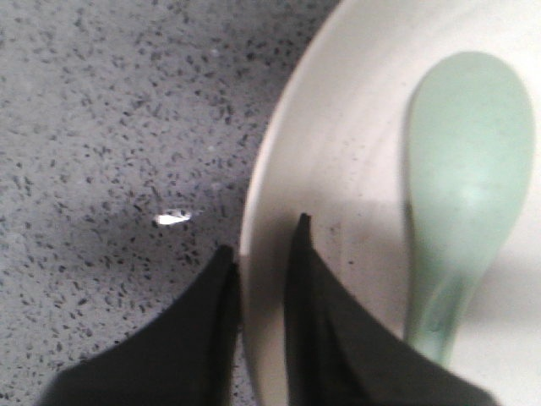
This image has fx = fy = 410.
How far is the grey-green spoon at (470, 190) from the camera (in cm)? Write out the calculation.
Actual span ~ 7.8 cm
Opposite edges: (469, 301), (472, 53)
Span in the image = sqrt((472 - 469)**2 + (301 - 53)**2) = 248 px
Depth = focal length * actual span / span in the image = 410 * 7.8 / 248 = 12.9 cm
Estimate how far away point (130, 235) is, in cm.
14.0
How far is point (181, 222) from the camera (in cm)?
13.9
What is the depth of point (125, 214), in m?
0.139
